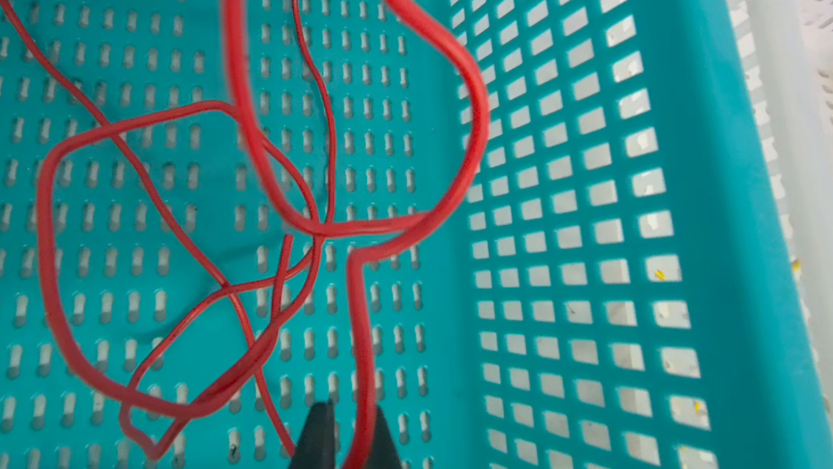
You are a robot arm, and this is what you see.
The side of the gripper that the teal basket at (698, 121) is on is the right.
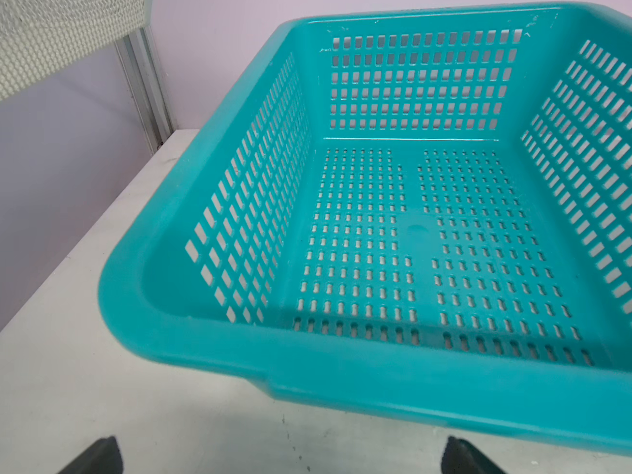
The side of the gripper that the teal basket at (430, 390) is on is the right.
